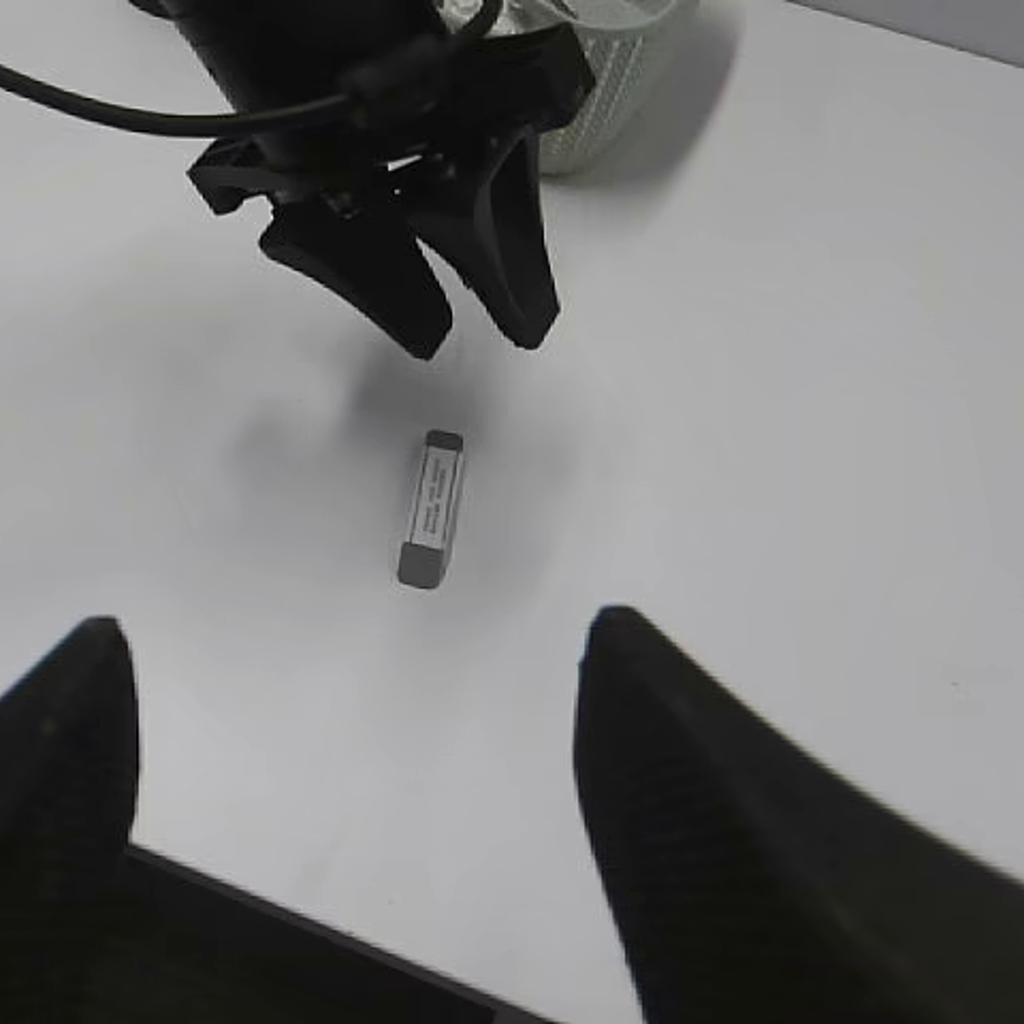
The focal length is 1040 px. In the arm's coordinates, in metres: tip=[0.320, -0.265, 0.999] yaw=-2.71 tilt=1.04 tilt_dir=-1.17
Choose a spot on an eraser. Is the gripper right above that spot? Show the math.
Eraser: pixel (425, 553)
Where the gripper would land: (316, 1008)
Offset right in the image ≈ 0.037 m
Offset up in the image ≈ 0.145 m
Image right, in the arm's axes = (cos(yaw), sin(yaw)) = (cos(-2.71), sin(-2.71)) = (-0.908, -0.418)
Image up, in the arm's axes = (-sin(yaw), cos(yaw)) = (0.418, -0.908)
Move = offset right · image right + offset up · image up = 0.037 · (-0.908, -0.418) + 0.145 · (0.418, -0.908) = (0.027, -0.147) m
New position = tip + move = (0.320, -0.265) + (0.027, -0.147) = (0.347, -0.412) m
Distance to move = √(0.027² + (-0.147)²) = 0.149 m
Lined up (within 0.02 m)? 0.149 ≥ 0.02, so no
